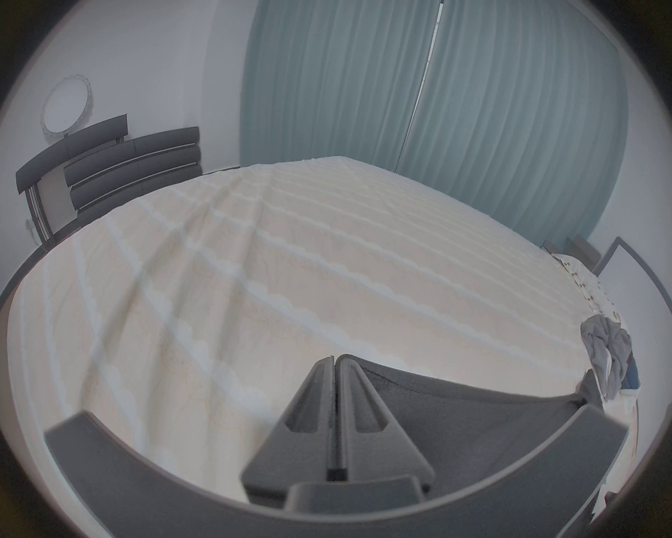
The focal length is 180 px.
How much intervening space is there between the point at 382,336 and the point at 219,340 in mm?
138

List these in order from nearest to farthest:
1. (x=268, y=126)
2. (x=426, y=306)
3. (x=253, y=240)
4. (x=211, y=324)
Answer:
(x=211, y=324) < (x=426, y=306) < (x=253, y=240) < (x=268, y=126)

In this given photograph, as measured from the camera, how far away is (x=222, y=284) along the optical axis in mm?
160

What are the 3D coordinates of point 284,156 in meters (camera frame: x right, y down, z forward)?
(-0.472, -1.052, 1.503)

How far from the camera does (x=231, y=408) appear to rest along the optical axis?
0.296ft

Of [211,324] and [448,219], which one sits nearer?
[211,324]

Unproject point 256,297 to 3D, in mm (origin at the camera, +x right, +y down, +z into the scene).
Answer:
(-73, 27, 160)

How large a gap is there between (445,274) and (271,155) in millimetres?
1896

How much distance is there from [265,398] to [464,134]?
1.47m

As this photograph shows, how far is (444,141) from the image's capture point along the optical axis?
91.3 cm

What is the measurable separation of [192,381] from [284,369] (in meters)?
0.07

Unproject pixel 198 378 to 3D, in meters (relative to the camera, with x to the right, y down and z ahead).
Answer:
(-0.096, 0.077, 0.097)

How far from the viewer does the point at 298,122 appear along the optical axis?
125.3 centimetres

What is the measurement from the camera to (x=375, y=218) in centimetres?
34.7

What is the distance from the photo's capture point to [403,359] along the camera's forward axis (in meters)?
0.14

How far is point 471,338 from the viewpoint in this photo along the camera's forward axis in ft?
0.56

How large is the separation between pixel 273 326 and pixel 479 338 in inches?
8.89

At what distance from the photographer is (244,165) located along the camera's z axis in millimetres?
1757

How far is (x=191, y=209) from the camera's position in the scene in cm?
25.4

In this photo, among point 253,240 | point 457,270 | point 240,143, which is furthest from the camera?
point 240,143

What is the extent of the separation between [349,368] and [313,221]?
24.5cm

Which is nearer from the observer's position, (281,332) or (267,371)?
(267,371)

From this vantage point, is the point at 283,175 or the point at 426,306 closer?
the point at 426,306
